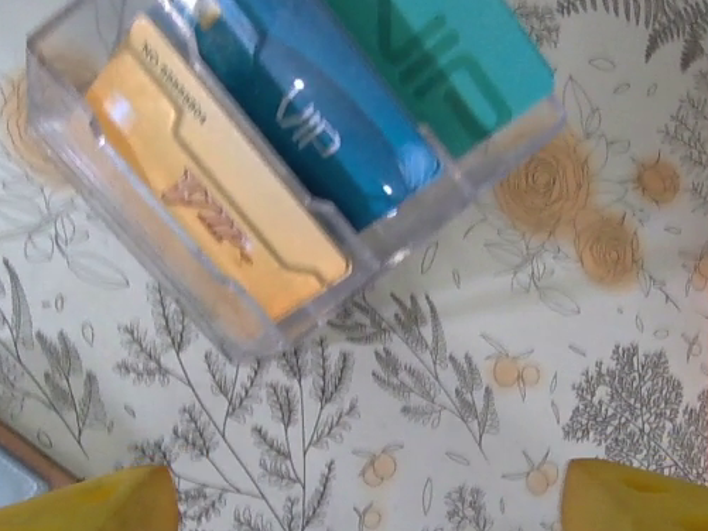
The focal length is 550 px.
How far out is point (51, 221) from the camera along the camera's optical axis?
18.0cm

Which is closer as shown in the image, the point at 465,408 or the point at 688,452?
the point at 465,408

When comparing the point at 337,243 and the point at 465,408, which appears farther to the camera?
the point at 465,408

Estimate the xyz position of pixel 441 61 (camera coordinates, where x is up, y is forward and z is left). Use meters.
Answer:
(0.057, 0.154, -0.024)

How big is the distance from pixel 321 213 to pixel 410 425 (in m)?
0.098

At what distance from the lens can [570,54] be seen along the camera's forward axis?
8.84 inches

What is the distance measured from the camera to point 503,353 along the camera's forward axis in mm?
217

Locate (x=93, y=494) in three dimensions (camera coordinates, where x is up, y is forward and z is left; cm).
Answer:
(-3.3, 7.9, 3.8)

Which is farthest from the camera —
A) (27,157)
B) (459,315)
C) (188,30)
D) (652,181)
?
(652,181)

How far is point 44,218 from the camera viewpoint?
17.9 centimetres

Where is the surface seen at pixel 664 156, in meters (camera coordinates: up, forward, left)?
(0.047, 0.235, -0.134)

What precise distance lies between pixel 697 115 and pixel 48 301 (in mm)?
269

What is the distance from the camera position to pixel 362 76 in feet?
0.482

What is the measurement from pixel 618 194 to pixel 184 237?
175 mm

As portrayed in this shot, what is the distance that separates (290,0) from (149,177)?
6.5 cm

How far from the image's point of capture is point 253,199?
0.513ft

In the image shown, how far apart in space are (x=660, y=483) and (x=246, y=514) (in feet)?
0.503

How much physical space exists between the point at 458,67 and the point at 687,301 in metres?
0.161

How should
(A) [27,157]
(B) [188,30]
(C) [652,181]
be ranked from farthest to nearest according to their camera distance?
1. (C) [652,181]
2. (A) [27,157]
3. (B) [188,30]

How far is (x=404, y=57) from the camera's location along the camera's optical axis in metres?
0.157

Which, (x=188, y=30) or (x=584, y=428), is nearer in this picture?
(x=188, y=30)

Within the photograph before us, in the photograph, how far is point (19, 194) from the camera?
17.8 cm

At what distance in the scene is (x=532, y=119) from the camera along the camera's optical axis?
0.498 ft
